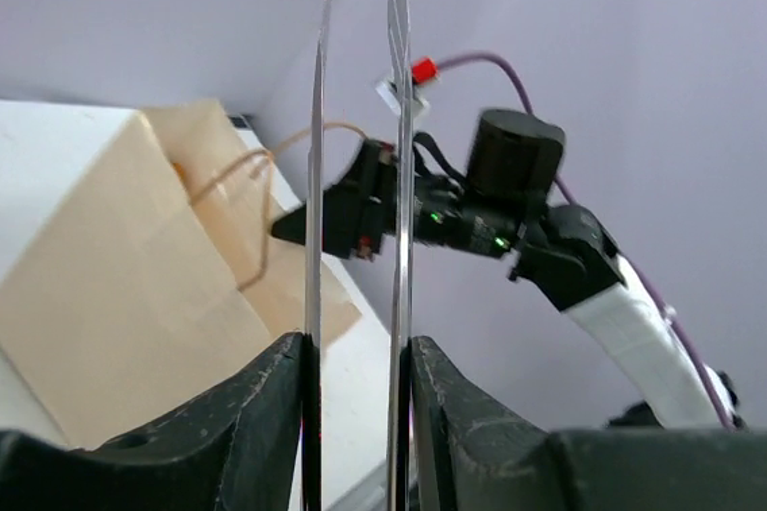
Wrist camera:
The gripper tips — how far from the paper bag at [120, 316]?
357 mm.
